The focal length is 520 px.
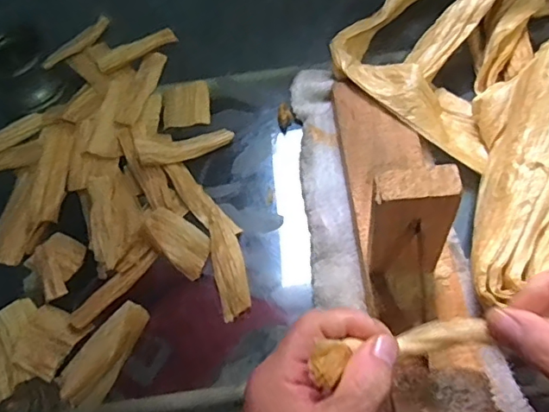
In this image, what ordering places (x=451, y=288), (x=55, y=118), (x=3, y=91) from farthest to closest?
(x=3, y=91)
(x=55, y=118)
(x=451, y=288)

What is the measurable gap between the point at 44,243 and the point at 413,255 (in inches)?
10.70

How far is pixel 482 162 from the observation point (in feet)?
1.301

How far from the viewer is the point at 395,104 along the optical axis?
0.409 meters

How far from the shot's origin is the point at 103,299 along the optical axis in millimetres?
365

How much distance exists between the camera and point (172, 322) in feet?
2.031

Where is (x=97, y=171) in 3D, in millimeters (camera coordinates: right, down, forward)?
(-145, -28, 421)

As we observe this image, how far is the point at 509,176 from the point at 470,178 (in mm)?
48

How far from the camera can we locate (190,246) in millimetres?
384

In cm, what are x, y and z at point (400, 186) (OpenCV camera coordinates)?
(6.5, -1.0, 27.0)

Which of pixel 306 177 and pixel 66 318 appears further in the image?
pixel 306 177

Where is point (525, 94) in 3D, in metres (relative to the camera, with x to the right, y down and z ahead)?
(0.181, -0.080, 0.376)

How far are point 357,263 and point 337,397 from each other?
0.449 ft

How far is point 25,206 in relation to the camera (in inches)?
16.01

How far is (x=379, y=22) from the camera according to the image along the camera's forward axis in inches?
18.22

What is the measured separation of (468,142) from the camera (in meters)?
0.409

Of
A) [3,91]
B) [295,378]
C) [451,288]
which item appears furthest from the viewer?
[3,91]

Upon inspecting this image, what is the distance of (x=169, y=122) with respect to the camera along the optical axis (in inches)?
17.74

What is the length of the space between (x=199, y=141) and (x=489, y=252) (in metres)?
0.234

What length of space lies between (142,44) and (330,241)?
26.9cm

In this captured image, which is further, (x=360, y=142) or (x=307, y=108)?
(x=307, y=108)

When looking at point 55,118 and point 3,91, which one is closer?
point 55,118

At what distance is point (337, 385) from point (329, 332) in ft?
0.103
